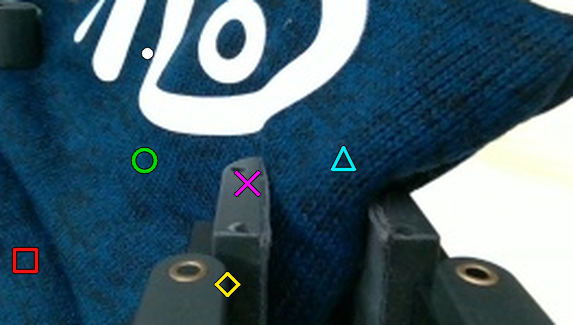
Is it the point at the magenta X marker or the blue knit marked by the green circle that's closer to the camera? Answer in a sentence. Of the blue knit marked by the green circle and the point at the magenta X marker, the one nearer the lens is the point at the magenta X marker.
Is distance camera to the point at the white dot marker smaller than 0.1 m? no
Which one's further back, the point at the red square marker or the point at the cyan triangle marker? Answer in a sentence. Of the point at the red square marker and the point at the cyan triangle marker, the camera is farther from the point at the red square marker.
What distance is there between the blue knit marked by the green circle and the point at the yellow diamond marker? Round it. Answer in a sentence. The blue knit marked by the green circle and the point at the yellow diamond marker are 0.06 m apart.
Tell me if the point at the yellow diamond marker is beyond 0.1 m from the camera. no
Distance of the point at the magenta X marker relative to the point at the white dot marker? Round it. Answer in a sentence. The distance of the point at the white dot marker from the point at the magenta X marker is about 0.07 m.
